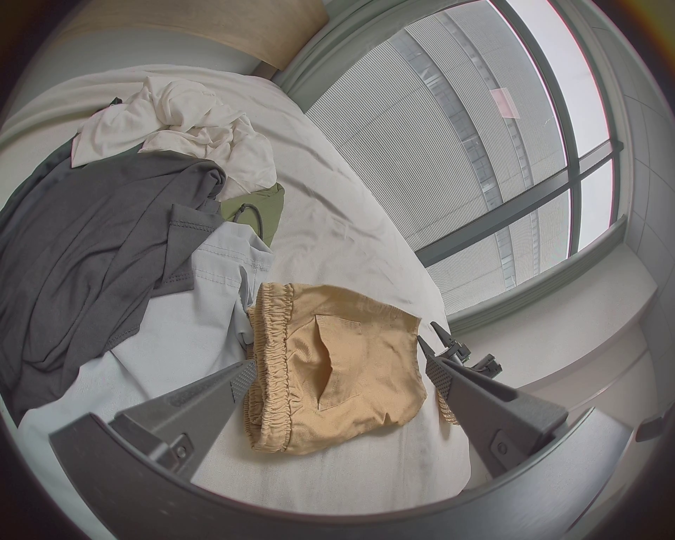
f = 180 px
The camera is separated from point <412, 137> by 902mm.
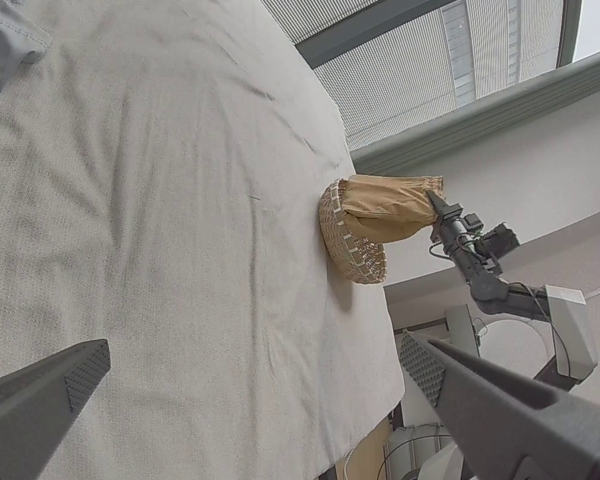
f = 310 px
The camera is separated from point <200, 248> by 346mm.
